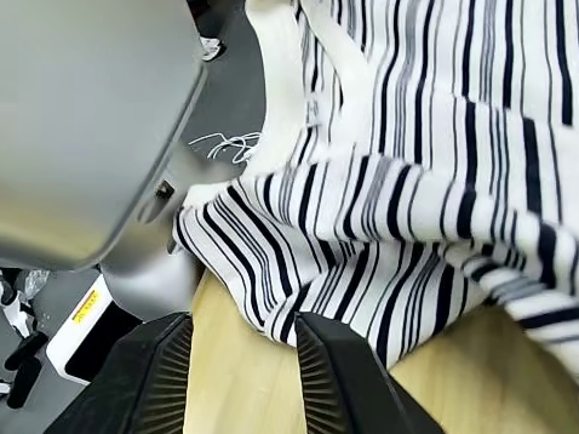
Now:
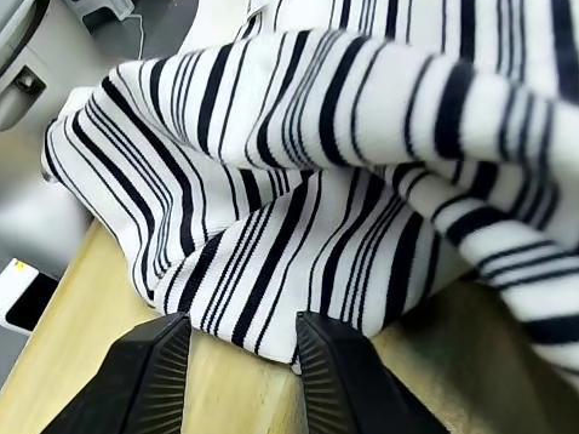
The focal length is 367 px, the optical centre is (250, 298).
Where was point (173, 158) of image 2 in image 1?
[269, 232]
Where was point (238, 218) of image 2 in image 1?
[321, 272]
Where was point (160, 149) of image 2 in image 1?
[260, 226]
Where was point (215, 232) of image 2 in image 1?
[305, 281]
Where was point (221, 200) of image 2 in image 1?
[306, 260]
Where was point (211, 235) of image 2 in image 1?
[303, 284]
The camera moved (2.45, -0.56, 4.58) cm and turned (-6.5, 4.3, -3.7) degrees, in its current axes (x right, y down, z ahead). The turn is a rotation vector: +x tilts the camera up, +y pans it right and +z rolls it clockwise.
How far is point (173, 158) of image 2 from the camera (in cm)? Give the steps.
Same point in image 1: (269, 232)
Lens distortion: small
Corrected for the turn = (269, 232) rotated by (6.5, -4.3, 3.7) degrees = (247, 189)
Disparity in x = 247 - 173 = 74 px
Pixels from centre = 247 - 250 = -3 px
Depth = (focal length · move right - pixels from centre · move ahead) / disparity = (367 · 2.45 - (-3) · 4.58) / 74 = (899.15 - (-13.74)) / 74 = 912.89 / 74 = 12.3 cm
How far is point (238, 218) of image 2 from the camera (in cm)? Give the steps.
Same point in image 1: (321, 272)
Lens distortion: small
Corrected for the turn = (321, 272) rotated by (6.5, -4.3, 3.7) degrees = (296, 234)
Disparity in x = 296 - 238 = 58 px
Pixels from centre = 296 - 250 = 46 px
Depth = (focal length · move right - pixels from centre · move ahead) / disparity = (367 · 2.45 - 46 · 4.58) / 58 = (899.15 - 210.68) / 58 = 688.47 / 58 = 11.9 cm
